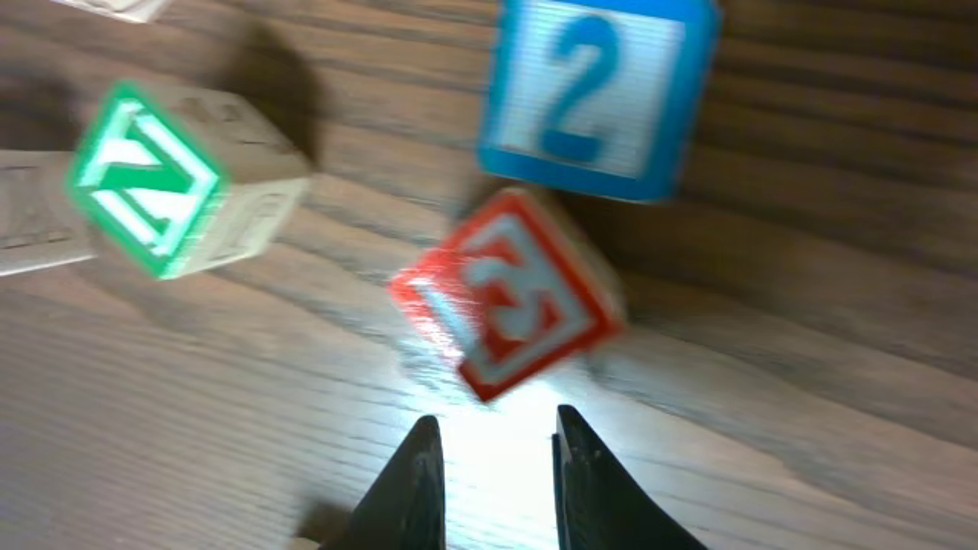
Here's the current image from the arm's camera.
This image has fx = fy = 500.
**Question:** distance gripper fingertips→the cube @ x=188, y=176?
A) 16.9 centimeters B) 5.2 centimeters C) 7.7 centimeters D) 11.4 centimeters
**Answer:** C) 7.7 centimeters

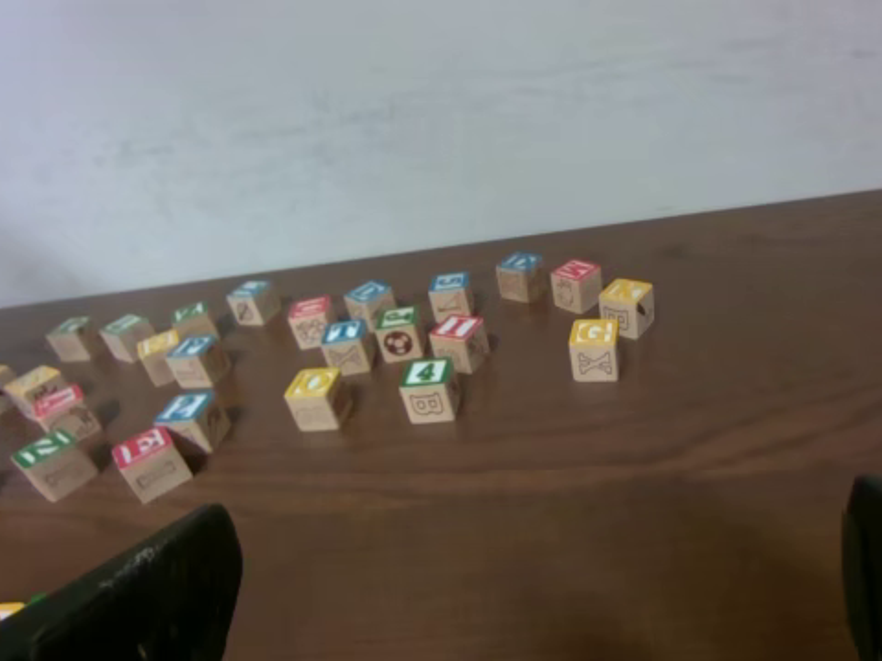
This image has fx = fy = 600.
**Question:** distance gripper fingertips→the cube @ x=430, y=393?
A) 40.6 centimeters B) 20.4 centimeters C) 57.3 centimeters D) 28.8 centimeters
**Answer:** D) 28.8 centimeters

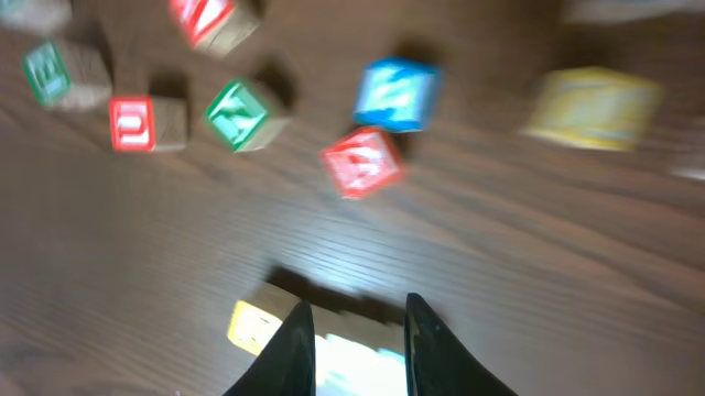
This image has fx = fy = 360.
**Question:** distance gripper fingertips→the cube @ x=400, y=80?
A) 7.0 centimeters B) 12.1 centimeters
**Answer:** B) 12.1 centimeters

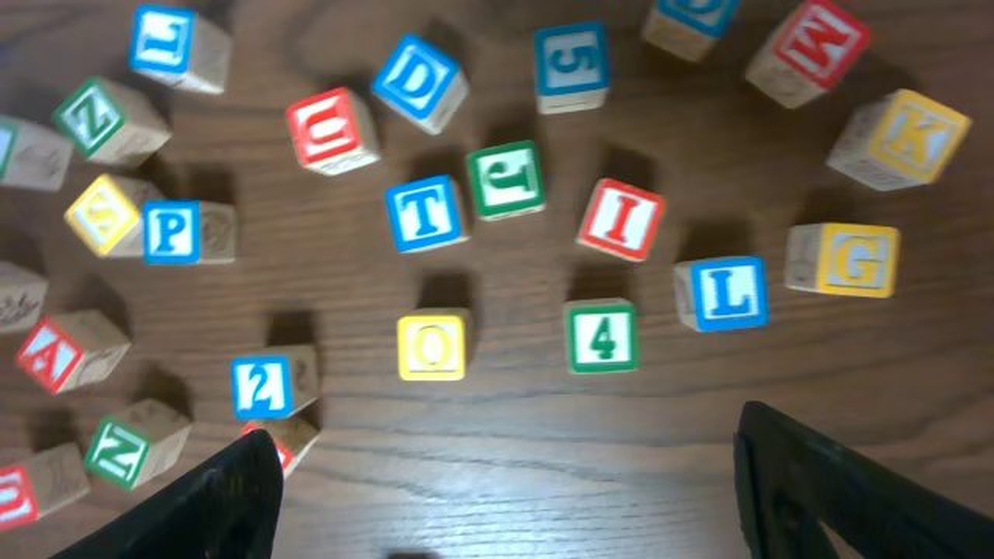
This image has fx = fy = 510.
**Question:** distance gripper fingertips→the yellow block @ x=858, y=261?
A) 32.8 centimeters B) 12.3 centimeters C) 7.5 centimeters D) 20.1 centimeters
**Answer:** D) 20.1 centimeters

